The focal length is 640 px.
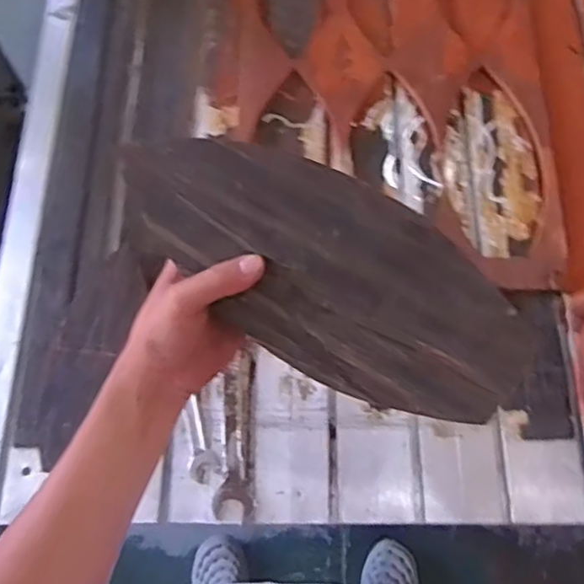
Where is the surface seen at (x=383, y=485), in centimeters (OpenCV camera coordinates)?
(11.0, 23.2, 76.8)

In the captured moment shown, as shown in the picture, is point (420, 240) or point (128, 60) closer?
point (420, 240)

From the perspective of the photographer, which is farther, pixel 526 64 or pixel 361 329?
pixel 526 64

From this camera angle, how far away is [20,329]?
0.861 meters

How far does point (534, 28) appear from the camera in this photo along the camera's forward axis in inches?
38.49

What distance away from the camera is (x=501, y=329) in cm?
38.7

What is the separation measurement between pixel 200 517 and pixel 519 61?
0.786m

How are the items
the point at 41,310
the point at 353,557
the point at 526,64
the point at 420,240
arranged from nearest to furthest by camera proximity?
the point at 420,240 < the point at 41,310 < the point at 526,64 < the point at 353,557

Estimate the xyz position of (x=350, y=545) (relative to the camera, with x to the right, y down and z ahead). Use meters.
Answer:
(0.130, 0.556, 1.415)

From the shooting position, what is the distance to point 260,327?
0.420 metres

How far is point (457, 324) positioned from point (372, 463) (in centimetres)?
42.7

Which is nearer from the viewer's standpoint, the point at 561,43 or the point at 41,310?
the point at 41,310

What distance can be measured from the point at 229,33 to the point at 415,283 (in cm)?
74.6

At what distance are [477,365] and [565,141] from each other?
0.663 metres

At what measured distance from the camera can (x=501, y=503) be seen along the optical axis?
0.749 meters

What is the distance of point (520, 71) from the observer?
943mm

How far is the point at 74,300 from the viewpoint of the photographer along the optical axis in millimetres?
855

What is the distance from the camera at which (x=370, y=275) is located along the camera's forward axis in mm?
401

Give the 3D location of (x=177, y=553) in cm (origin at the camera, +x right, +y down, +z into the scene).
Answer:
(-25.6, 58.6, 146.3)

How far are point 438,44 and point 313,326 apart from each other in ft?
2.356

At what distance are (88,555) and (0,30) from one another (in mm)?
1362

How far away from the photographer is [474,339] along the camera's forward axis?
0.391 meters

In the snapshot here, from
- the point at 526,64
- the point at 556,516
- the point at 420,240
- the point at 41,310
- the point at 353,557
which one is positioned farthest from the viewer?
the point at 353,557
